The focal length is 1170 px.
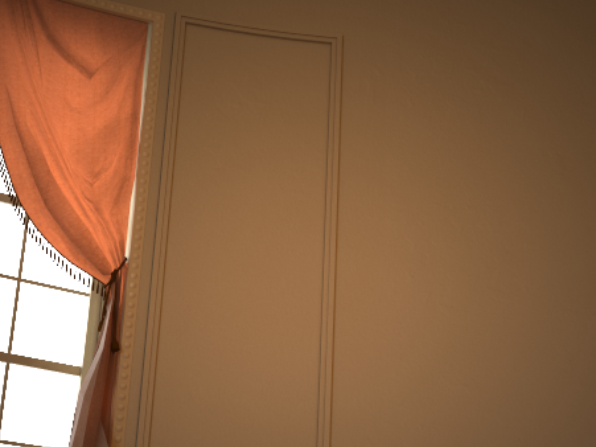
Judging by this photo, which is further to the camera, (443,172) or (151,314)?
(443,172)

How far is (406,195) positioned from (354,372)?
77cm

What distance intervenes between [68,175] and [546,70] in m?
1.98

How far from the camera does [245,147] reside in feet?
15.4

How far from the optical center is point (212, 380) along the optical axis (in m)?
4.29

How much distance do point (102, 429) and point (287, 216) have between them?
1.14m

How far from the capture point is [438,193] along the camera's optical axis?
468cm

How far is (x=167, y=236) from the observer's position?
4460 mm

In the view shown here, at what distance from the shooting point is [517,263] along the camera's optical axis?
4.53 m

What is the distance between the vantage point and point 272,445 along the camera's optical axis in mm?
4232

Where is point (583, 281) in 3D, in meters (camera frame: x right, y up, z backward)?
(1.09, -0.22, -4.46)

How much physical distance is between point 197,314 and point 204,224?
0.37m

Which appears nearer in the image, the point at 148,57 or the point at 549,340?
the point at 549,340

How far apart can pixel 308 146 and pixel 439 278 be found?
0.75 m

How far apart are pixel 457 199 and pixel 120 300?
4.55ft

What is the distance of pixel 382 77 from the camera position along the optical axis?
4892 mm

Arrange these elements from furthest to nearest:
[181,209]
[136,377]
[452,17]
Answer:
[452,17] → [181,209] → [136,377]

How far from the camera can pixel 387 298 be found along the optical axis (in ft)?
14.8

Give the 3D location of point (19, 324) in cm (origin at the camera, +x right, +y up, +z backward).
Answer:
(-104, -38, -436)

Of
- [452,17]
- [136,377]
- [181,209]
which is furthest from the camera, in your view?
[452,17]

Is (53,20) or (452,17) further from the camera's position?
(452,17)

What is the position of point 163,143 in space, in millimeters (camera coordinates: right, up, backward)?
(-528, 311, -4604)

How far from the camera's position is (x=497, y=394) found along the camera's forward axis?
433 cm
